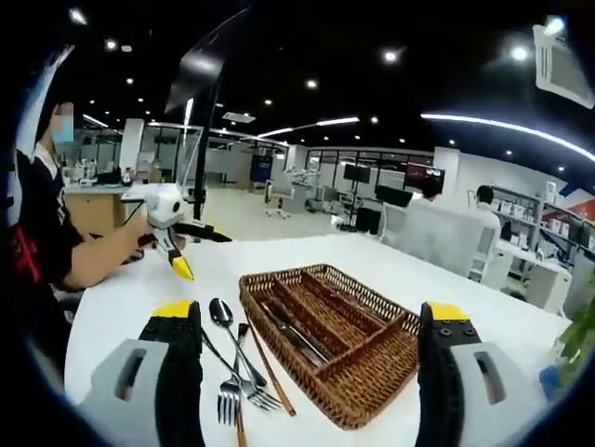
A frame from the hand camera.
The chopstick @ (271, 375) — depth?
1) 21 cm 2) 10 cm 3) 88 cm 4) 43 cm
Answer: 1)
I'd like to know which is nearer the camera: the spoon @ (222, 314) or the surface at (243, 134).
1) the spoon @ (222, 314) 2) the surface at (243, 134)
Answer: 1)
What depth would a depth sensor at the camera report for the surface at (361, 369)?
1) 23 cm 2) 3 cm 3) 11 cm 4) 6 cm
Answer: 1)
